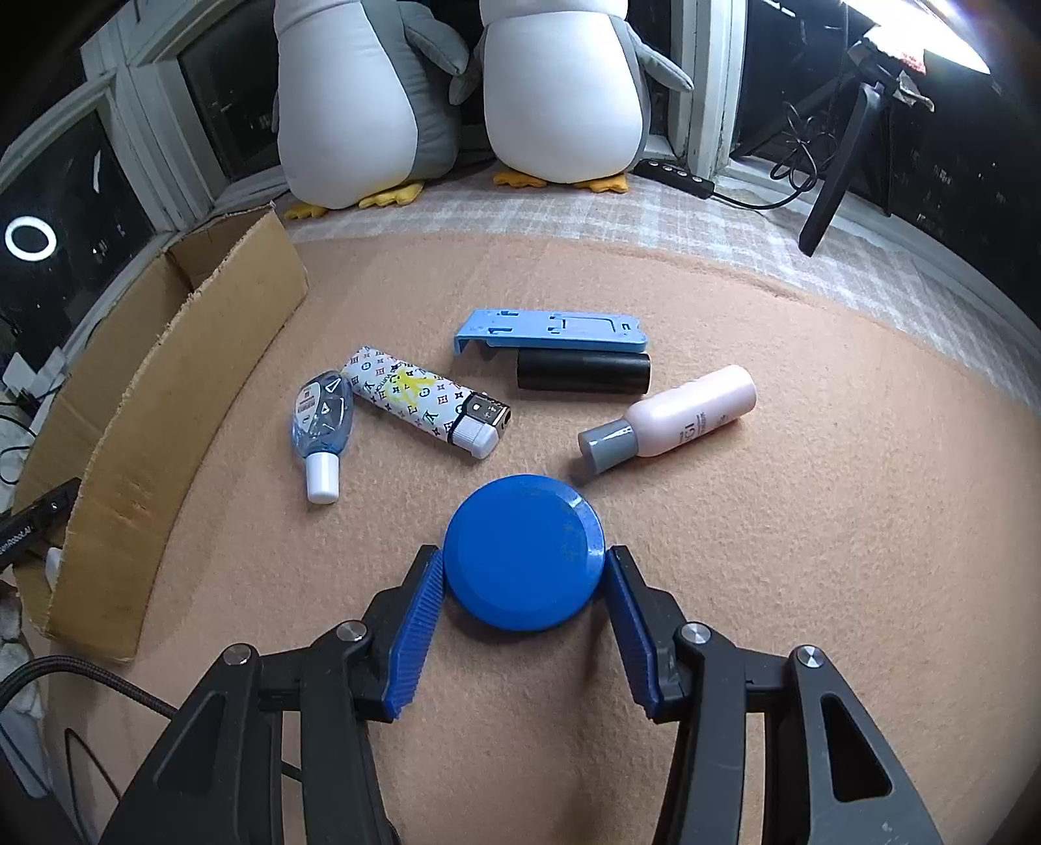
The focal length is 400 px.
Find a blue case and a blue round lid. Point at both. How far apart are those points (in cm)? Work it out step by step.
Blue case: pixel (511, 329), depth: about 15.9 cm
Blue round lid: pixel (526, 541), depth: about 11.6 cm
Offset in the image plane: about 7.6 cm
Depth offset = 15.9 - 11.6 = 4.3 cm
Distance = sqrt(offset in the image plane^2 + depth offset^2) = sqrt(7.6^2 + 4.3^2) = 8.7 cm
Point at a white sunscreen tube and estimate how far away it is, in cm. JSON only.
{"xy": [667, 420], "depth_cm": 13.0}
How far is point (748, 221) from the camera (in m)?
0.229
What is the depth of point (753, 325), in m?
0.173
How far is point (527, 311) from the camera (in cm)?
17.8
